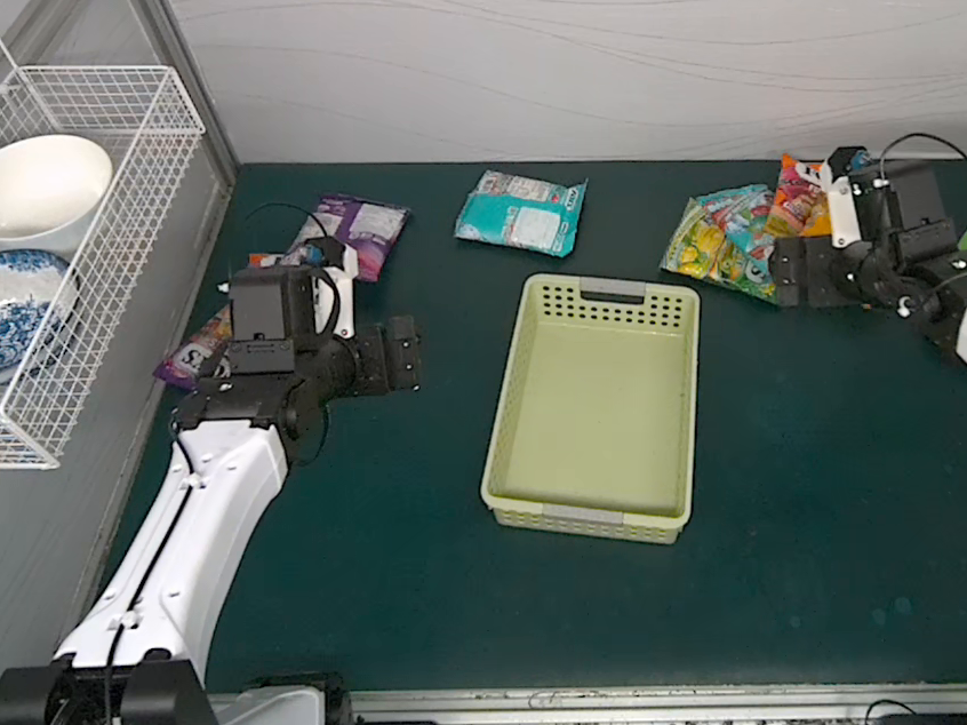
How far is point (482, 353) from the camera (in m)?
0.937
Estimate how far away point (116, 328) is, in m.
0.675
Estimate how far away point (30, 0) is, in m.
0.840
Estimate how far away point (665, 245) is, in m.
1.148
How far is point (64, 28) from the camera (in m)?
0.838
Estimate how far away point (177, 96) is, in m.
0.789
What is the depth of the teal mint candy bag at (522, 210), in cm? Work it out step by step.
Endpoints: (463, 200), (580, 219)
Real span ≈ 17.2 cm
Apparent span = √((580 − 463)² + (219 − 200)²) = 119 px
Focal length ≈ 840 px
Depth = focal length × real span ÷ apparent span = 840 × 17.2 ÷ 119 = 121.4 cm
